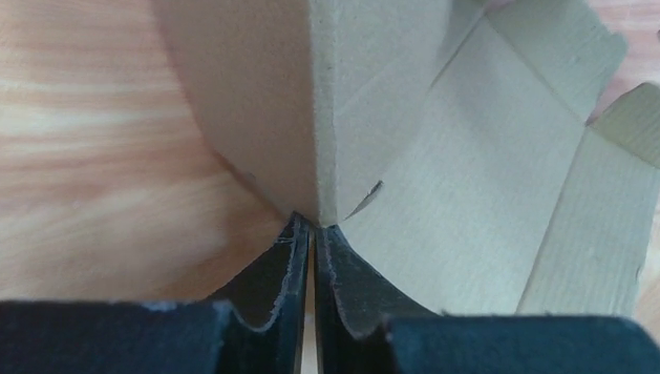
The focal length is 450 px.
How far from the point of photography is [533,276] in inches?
8.33

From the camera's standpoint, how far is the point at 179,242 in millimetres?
142

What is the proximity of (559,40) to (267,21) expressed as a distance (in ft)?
0.725

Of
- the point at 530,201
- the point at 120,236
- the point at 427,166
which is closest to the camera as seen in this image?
the point at 120,236

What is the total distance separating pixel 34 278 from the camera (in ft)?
0.398

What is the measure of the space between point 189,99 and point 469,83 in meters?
0.141

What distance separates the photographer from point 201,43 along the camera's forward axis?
0.124m

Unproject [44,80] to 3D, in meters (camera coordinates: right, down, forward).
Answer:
(-0.089, -0.033, 0.135)

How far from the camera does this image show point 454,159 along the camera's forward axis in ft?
0.685

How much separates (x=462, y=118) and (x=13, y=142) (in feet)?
0.594

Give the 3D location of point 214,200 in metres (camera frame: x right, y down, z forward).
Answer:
(-0.039, 0.004, 0.151)

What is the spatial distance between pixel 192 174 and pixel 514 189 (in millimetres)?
153

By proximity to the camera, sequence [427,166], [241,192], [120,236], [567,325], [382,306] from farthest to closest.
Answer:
1. [427,166]
2. [241,192]
3. [120,236]
4. [382,306]
5. [567,325]

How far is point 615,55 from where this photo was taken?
27.0 cm

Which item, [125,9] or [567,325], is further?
[125,9]

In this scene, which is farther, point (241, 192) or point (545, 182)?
point (545, 182)

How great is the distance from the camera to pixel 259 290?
0.275ft

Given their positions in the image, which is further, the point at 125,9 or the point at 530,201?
the point at 530,201

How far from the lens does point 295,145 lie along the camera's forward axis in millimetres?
122

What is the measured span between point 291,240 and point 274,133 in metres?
0.031

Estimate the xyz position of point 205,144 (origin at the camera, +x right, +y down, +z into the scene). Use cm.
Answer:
(-4.3, -1.5, 15.5)

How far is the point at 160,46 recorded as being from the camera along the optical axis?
0.156 metres

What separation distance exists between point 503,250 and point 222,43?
0.154 metres
